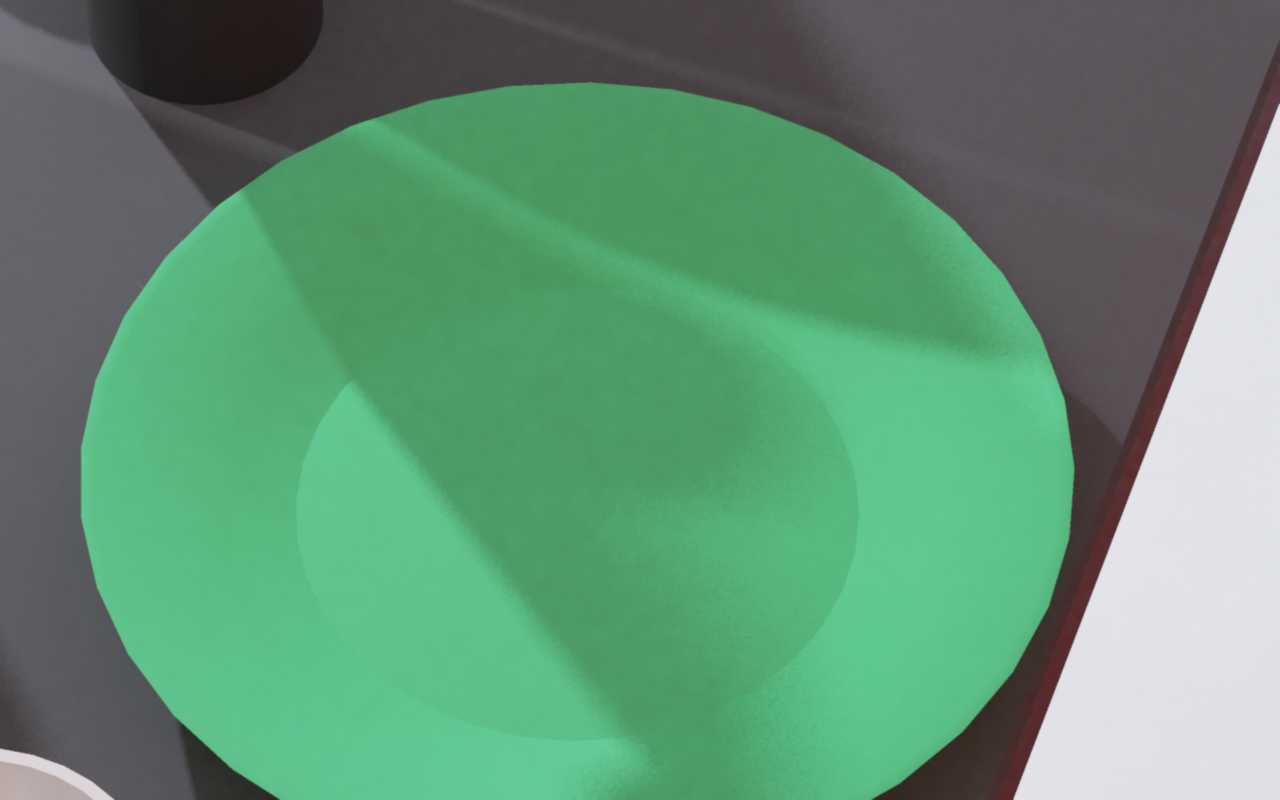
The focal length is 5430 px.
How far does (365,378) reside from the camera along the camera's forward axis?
1.304 m

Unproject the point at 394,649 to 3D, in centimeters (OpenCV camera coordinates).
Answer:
(-5.7, 5.8, 125.6)

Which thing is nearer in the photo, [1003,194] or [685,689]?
[685,689]

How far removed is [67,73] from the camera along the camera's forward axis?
1368 millimetres

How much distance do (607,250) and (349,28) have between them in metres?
0.102

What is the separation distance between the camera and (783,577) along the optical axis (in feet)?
4.164

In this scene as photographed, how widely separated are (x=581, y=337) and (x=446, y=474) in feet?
0.171

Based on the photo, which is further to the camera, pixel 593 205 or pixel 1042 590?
pixel 593 205

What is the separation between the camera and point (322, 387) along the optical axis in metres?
1.301

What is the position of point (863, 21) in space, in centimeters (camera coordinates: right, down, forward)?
(5.7, -9.6, 138.0)

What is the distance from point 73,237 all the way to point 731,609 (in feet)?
0.647

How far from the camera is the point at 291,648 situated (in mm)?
1251

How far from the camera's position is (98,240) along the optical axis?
133.5 cm

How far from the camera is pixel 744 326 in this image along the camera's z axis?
1314 mm

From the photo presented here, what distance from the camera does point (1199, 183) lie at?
4.423 feet

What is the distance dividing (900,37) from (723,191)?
0.080m
